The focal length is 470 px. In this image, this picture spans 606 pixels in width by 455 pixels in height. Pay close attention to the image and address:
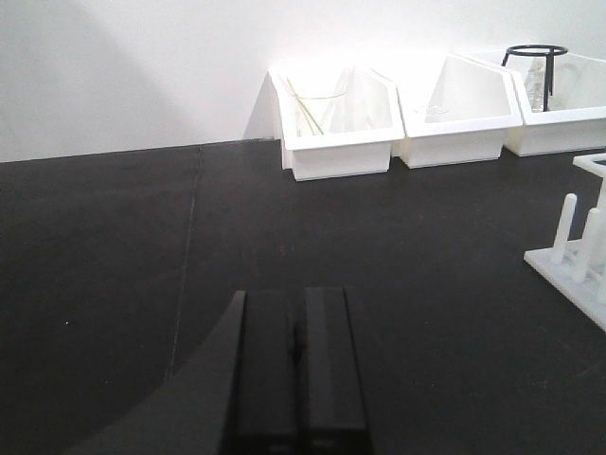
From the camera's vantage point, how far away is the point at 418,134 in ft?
2.005

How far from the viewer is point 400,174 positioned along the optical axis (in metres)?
0.639

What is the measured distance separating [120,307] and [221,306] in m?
0.091

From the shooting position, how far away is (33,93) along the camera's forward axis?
0.751 m

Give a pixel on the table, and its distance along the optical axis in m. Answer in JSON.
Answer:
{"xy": [96, 285], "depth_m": 0.450}

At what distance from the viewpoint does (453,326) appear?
37.0 cm

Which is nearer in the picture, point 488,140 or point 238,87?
point 488,140

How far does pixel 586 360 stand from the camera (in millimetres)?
331

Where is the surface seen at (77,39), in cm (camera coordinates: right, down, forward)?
(-33.1, -25.9, 72.6)

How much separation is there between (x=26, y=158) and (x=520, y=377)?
79.0cm

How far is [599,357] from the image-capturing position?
13.08 inches

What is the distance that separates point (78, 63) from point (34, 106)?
10.2 centimetres

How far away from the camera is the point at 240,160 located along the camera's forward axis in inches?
28.75

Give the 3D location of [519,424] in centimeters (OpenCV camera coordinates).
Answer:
(14.0, 13.3, 28.9)

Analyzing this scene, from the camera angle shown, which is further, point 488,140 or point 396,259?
point 488,140

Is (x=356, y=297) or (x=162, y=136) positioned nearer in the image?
(x=356, y=297)

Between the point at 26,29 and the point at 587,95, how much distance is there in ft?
2.778

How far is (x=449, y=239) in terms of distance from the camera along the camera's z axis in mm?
486
